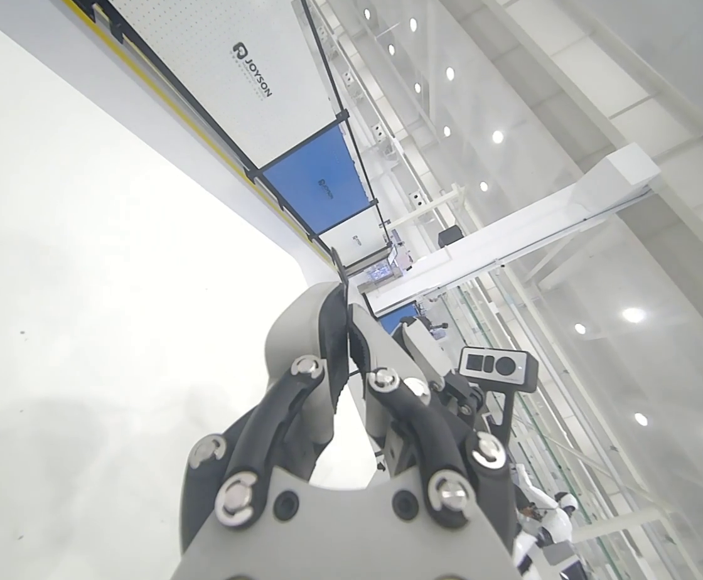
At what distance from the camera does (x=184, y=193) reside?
45.0 cm

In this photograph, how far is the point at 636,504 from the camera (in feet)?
15.575

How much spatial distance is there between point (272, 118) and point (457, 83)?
17.658 ft

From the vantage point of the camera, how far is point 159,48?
1880 mm

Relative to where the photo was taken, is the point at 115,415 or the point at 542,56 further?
the point at 542,56

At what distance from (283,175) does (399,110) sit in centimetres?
529.9

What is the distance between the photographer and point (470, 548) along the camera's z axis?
0.196ft

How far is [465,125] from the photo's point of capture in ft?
21.265

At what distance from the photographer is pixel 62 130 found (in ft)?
0.937

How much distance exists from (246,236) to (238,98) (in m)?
2.348

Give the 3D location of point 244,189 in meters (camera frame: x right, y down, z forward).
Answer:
(-0.987, -0.926, 2.653)

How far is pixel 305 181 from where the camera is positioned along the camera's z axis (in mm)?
3346

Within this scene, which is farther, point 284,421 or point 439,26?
point 439,26

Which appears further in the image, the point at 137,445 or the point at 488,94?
the point at 488,94

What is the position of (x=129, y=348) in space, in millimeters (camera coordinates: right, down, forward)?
(-204, 54, 253)

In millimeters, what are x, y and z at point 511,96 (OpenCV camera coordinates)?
(2958, -3582, 5483)

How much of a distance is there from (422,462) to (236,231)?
1.836 feet

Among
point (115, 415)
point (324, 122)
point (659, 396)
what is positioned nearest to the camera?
point (115, 415)

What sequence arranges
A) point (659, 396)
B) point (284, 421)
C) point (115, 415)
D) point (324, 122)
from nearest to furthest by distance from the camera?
point (284, 421)
point (115, 415)
point (324, 122)
point (659, 396)

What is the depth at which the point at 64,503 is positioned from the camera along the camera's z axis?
159 mm

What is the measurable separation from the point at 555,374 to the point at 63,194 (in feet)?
24.527

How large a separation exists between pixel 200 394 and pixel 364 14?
946.2 cm

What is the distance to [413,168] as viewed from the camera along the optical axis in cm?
709.0
